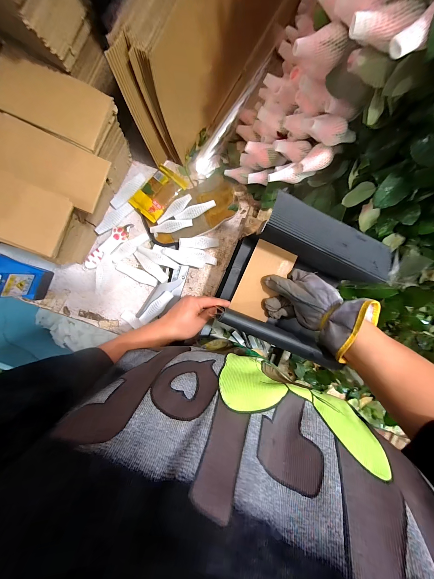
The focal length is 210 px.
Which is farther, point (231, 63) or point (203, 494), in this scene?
point (231, 63)

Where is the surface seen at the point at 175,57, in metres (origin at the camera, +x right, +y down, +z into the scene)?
(-0.060, -0.331, 0.298)

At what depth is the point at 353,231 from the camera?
0.328 m

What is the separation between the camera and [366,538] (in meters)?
0.122

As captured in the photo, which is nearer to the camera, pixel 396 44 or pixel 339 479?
pixel 339 479

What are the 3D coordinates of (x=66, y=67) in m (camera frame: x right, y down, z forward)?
(-0.199, -0.294, 0.276)

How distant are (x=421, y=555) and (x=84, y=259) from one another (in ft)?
1.859

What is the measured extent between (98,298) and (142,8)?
441 millimetres

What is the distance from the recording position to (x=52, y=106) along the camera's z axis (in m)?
0.322

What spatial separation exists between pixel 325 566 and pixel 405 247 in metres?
0.559

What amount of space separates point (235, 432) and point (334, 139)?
1.304 feet

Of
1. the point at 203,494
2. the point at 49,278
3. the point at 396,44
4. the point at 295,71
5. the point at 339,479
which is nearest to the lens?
the point at 203,494

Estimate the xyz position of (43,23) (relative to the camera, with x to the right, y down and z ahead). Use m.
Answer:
(-0.199, -0.306, 0.240)

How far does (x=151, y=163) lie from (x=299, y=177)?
314mm

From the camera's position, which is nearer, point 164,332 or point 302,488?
point 302,488

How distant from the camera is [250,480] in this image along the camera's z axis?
0.131 m

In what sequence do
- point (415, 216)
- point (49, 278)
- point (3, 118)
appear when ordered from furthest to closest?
point (49, 278)
point (415, 216)
point (3, 118)

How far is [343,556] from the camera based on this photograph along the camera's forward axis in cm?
11.5

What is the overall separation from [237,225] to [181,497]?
0.467m

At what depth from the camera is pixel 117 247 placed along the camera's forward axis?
0.448m

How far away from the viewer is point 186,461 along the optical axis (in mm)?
125

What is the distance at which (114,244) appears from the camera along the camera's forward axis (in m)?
0.445

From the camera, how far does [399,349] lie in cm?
28.3
